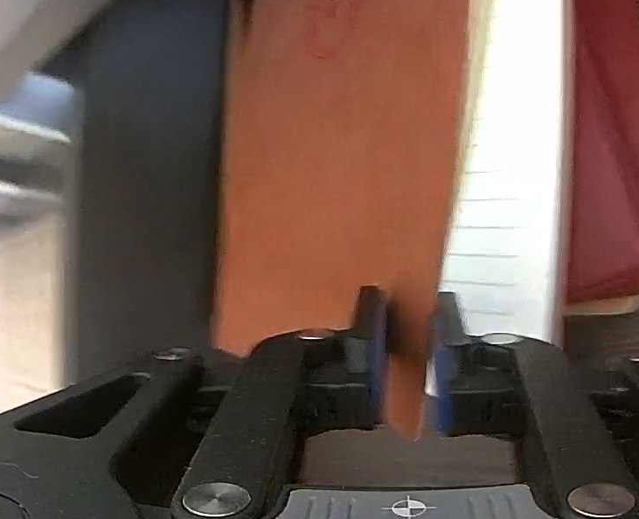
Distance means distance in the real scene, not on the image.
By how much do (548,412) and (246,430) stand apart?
1.46 inches

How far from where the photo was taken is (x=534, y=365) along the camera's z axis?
8.9 cm

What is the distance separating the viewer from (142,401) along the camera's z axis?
0.084 metres

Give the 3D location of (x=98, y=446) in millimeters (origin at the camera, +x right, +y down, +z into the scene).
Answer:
(-27, 23, 73)

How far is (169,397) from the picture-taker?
0.087 meters

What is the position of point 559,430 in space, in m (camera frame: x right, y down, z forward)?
(0.028, 0.021, 0.072)

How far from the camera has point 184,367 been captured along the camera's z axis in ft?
0.308

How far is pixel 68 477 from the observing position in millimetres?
67

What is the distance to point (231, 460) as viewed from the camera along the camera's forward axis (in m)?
0.072

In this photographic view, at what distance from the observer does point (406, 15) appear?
16.3 cm

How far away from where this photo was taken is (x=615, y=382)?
84mm

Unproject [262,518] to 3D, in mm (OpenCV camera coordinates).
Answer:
(-6, 27, 63)

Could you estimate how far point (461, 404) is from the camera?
92mm
